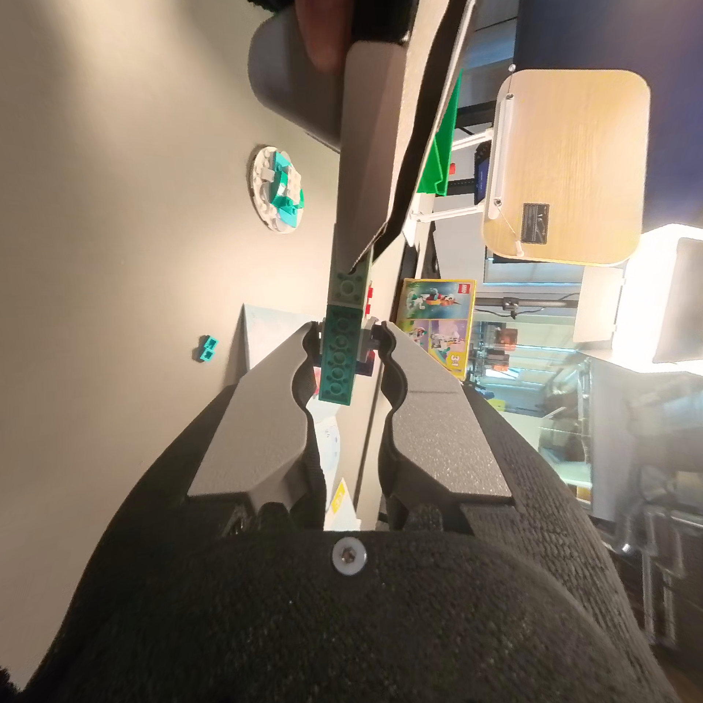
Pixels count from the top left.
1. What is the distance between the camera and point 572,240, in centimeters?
Around 47.6 cm
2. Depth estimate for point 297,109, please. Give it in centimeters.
Around 9.6 cm
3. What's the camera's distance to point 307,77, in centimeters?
Around 9.1 cm
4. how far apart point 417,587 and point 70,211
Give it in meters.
Around 0.187 m
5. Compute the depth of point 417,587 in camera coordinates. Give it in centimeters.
Around 4.6 cm
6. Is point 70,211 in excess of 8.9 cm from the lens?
Yes
